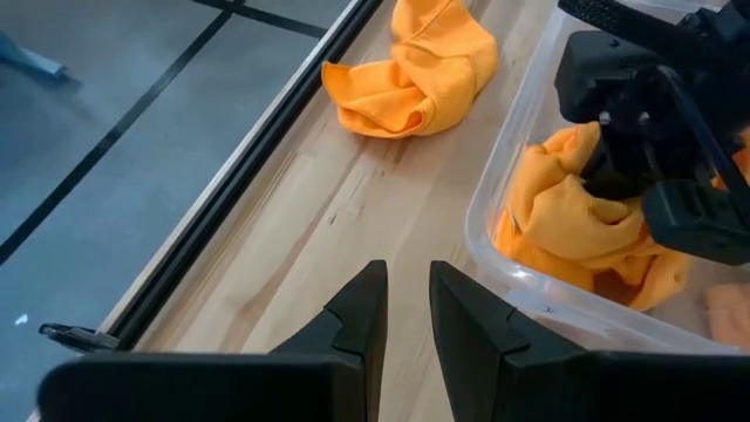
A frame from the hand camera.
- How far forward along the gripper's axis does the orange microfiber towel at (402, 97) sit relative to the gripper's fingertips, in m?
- 0.326 metres
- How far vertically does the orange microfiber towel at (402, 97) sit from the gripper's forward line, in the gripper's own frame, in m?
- 0.034 metres up
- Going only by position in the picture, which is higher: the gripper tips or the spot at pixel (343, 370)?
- the gripper tips
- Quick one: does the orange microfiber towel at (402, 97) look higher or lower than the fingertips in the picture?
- higher
